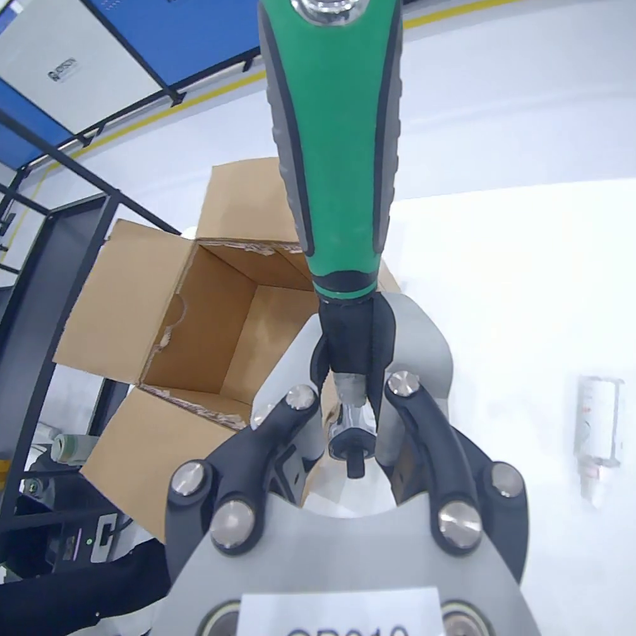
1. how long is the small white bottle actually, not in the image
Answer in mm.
140 mm
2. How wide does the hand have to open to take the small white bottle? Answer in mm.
49 mm
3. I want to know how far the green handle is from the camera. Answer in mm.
60 mm
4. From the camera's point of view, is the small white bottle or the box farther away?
the box
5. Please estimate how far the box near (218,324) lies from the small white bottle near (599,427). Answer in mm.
541 mm
